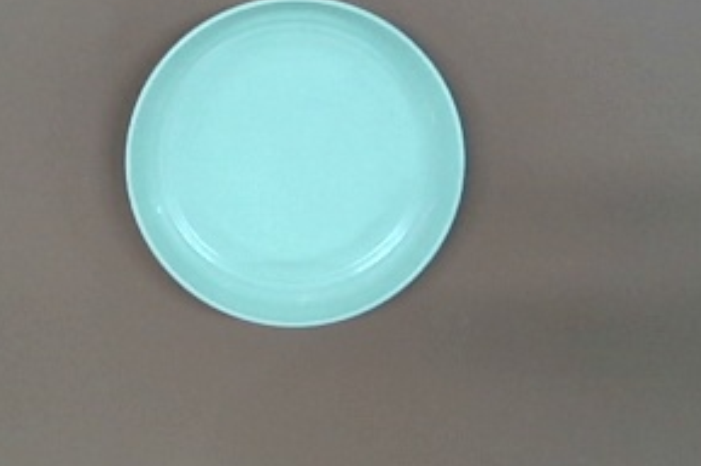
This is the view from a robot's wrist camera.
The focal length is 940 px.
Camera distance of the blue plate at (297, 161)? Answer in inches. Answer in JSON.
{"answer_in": 22.5}

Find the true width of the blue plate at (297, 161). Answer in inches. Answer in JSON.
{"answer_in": 7.8}

